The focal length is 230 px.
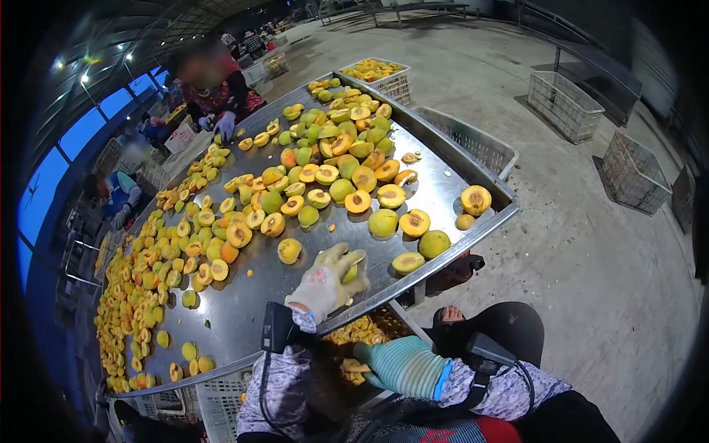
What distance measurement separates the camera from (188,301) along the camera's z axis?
49.1 cm

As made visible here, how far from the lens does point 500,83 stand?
1435 mm

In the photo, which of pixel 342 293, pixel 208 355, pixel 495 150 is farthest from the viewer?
pixel 495 150

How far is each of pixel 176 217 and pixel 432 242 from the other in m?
1.068

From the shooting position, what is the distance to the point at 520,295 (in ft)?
2.227

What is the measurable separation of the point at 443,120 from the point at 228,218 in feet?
3.052

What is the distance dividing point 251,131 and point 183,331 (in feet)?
3.051

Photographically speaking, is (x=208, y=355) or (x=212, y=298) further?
(x=212, y=298)

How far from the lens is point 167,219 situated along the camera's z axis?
801 mm

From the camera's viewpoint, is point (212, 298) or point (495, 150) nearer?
point (212, 298)

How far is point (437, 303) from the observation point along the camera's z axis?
75.8cm

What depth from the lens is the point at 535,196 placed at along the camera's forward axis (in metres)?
0.867

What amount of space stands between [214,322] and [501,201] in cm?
75.9

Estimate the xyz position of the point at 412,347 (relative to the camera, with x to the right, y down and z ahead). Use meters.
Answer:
(0.066, 0.165, 0.281)

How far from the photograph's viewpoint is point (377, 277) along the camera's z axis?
44.3 cm

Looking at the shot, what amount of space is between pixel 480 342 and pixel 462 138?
0.868 meters

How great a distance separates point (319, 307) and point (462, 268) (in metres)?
0.426

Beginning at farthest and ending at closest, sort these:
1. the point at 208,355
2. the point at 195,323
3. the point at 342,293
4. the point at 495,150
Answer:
the point at 495,150
the point at 195,323
the point at 208,355
the point at 342,293

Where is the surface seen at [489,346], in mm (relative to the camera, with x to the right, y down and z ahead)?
(157, 149, 228)

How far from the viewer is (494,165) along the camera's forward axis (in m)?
0.804

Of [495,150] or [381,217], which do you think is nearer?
[381,217]

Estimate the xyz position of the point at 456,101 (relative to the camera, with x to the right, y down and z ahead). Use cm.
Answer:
(63.2, -88.2, 130.6)

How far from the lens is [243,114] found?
106.2 centimetres
